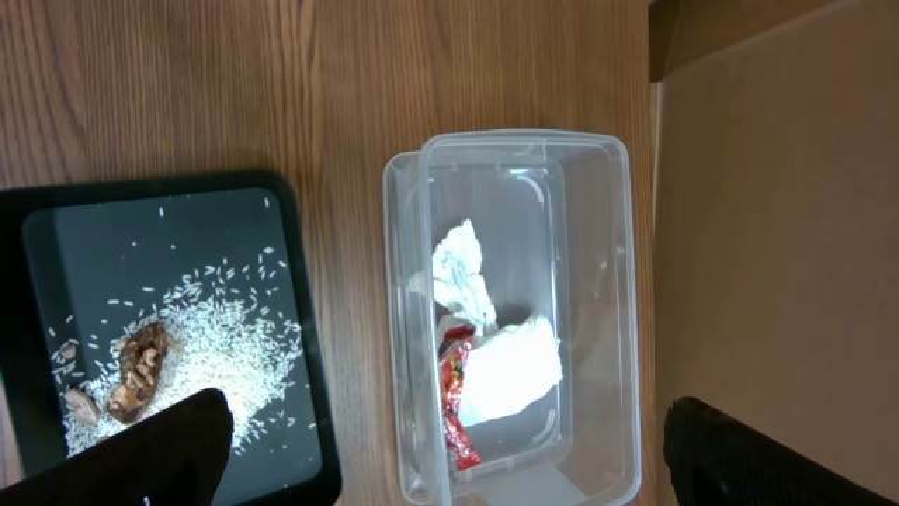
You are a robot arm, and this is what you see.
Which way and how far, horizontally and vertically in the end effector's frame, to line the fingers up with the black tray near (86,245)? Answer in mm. 258mm to the left / 62mm down
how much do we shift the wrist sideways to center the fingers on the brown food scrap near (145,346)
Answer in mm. 217mm to the left
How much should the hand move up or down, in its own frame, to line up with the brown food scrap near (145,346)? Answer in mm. 127mm down
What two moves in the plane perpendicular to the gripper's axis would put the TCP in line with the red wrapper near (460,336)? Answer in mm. 7mm to the right / 156mm down
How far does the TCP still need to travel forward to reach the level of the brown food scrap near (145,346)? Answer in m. 0.187m
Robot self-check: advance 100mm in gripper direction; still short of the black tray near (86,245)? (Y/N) Y
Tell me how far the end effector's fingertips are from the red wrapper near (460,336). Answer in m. 0.286m
